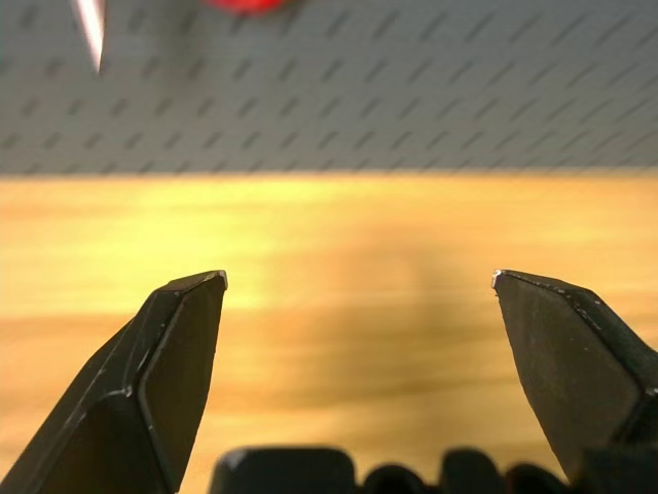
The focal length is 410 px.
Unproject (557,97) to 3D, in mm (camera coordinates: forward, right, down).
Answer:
(272, 155, -103)

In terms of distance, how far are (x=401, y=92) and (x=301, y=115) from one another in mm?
67

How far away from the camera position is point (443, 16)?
220 millimetres

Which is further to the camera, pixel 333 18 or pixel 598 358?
pixel 333 18

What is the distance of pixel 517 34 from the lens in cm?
23.1

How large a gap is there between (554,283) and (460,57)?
0.655 ft

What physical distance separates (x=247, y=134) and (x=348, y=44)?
0.092 meters

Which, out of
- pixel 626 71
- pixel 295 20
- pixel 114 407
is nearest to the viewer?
pixel 114 407

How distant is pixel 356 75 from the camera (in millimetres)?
247

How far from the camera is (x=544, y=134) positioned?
0.982 feet

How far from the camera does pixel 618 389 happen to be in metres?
0.064

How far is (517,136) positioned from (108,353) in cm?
30.9

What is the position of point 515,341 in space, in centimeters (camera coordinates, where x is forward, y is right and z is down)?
(9.7, 4.5, 2.2)

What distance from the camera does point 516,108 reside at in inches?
10.95

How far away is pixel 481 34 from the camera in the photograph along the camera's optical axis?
0.230 m

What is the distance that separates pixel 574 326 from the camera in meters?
0.075

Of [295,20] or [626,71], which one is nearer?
[295,20]

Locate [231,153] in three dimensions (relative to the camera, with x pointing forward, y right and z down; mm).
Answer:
(284, -68, -66)

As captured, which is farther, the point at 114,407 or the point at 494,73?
the point at 494,73

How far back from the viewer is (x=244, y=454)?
4.8 centimetres

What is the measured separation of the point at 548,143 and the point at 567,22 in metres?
0.096

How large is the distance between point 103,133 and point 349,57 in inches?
6.85

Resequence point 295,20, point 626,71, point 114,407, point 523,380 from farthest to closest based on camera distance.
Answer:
point 626,71 > point 295,20 > point 523,380 > point 114,407
